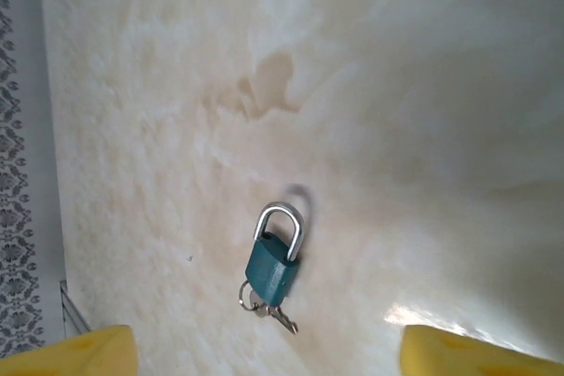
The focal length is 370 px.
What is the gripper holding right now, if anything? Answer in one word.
Nothing
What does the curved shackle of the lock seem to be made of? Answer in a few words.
Shiny silver metal
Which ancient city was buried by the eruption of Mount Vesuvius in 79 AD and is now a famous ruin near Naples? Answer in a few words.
Pompeii
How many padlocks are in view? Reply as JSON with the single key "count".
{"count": 1}
How far left or right of the fingertips is the shackle seen at 281,223, in millimetres? Leave out the unit. Count right as positive.
7
